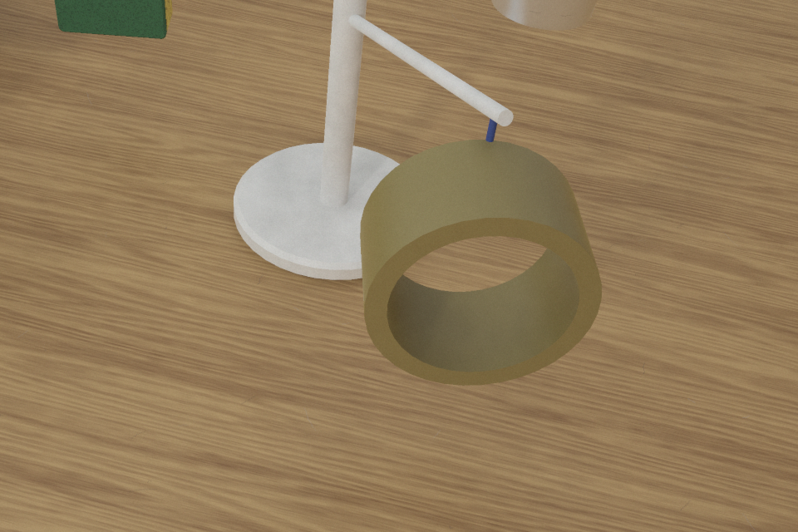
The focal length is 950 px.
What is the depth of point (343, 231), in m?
0.574
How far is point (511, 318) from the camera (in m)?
0.414
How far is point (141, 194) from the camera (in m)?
0.599
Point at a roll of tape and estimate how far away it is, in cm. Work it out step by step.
Location: (489, 318)
Opposite edges: (444, 145), (503, 381)
Span in pixels = √((503 - 444)² + (381 - 145)²) = 243 px
Physical span ≈ 10.4 cm
Distance from the camera = focal length × physical span / span in pixels = 950 × 10.4 / 243 = 40.7 cm
